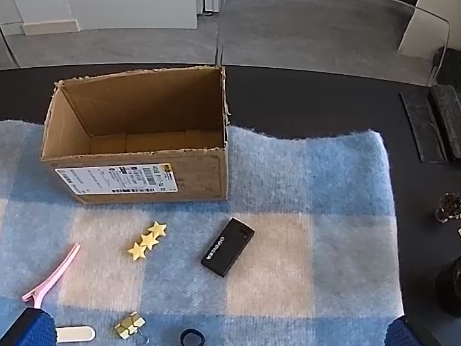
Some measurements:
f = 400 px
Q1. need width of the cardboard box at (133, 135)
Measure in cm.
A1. About 15.5 cm across.

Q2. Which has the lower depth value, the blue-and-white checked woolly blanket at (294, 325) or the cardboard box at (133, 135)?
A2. I'd say the blue-and-white checked woolly blanket.

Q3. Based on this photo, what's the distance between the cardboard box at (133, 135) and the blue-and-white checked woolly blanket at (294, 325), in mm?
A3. Estimated: 323 mm.

